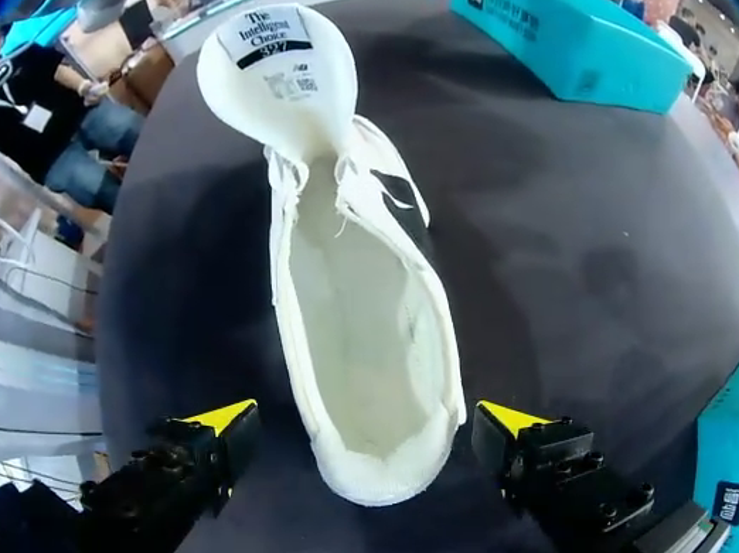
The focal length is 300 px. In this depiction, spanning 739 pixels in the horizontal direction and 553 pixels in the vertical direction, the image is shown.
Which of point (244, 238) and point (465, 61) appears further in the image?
point (465, 61)

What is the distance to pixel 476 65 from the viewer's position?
1.042 ft

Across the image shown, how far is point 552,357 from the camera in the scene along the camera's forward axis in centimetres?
18.8

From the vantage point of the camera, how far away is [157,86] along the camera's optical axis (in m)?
1.137

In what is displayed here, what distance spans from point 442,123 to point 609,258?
0.212 metres

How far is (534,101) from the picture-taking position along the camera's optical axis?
0.927 ft

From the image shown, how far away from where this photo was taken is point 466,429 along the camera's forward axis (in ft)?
0.592

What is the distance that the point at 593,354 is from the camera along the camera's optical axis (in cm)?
18.2

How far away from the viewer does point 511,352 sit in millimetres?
194

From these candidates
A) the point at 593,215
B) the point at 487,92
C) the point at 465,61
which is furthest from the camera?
the point at 465,61

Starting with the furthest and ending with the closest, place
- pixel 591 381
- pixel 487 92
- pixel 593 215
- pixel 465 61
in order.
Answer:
pixel 465 61 > pixel 487 92 > pixel 593 215 > pixel 591 381

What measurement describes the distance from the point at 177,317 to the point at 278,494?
0.183 m

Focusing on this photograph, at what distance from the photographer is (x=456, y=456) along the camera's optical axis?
17.4 centimetres

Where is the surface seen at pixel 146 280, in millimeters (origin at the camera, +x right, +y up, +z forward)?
(-244, 0, 260)

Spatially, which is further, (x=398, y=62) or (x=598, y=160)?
(x=398, y=62)

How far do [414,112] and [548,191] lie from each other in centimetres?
16.3

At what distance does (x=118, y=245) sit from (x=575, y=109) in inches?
24.53

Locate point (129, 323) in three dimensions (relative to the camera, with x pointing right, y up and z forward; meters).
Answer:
(-0.263, -0.046, 0.246)

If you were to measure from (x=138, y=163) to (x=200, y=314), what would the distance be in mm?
332

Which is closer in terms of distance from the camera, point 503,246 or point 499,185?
point 503,246

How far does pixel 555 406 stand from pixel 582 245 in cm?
14.0

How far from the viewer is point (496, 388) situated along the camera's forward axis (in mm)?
187

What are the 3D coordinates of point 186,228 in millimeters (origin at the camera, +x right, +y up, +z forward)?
(-196, 55, 275)
